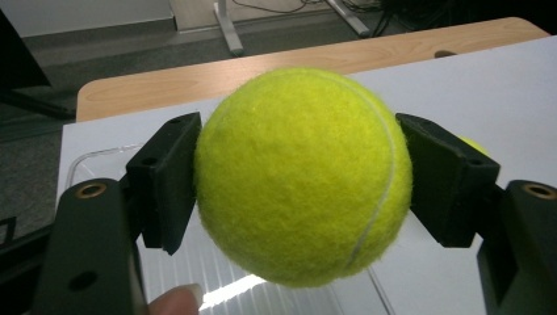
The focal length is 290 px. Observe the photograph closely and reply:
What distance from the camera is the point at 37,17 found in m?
1.43

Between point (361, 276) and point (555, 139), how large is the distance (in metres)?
0.31

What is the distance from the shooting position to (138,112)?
325 mm

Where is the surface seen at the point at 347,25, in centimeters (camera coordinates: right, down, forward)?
(44.4, -85.3, 183.1)

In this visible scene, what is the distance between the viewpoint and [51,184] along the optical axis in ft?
3.30

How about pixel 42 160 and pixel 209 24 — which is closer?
pixel 42 160

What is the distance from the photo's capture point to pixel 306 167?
3.04 inches

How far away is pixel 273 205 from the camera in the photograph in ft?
0.26

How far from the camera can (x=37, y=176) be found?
1019mm

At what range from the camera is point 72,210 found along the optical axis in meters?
0.07

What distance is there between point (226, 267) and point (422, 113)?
0.950 feet

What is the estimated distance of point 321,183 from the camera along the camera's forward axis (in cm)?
7.7

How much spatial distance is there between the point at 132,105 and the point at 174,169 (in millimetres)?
326

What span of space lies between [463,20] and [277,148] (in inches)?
66.62

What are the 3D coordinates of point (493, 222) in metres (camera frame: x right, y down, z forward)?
(0.056, 0.017, 0.074)

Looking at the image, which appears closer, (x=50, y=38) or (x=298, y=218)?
(x=298, y=218)

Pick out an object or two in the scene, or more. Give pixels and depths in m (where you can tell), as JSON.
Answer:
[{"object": "clear bin", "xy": [99, 162]}, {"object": "held tennis ball", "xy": [304, 176], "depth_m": 0.077}]

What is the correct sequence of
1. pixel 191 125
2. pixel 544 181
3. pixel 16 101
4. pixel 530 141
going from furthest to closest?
pixel 16 101 → pixel 530 141 → pixel 544 181 → pixel 191 125
